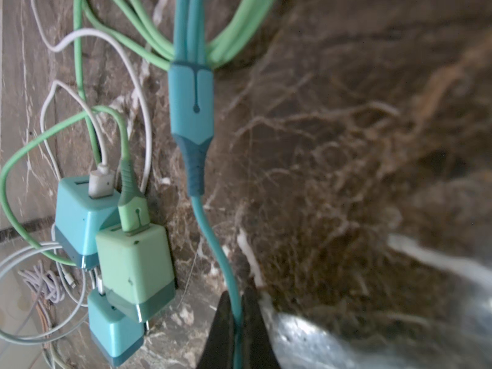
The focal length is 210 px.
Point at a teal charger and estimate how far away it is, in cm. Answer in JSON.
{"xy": [117, 333], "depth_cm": 14.8}
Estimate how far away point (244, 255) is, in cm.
9.4
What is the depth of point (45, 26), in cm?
15.7
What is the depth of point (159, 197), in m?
0.12
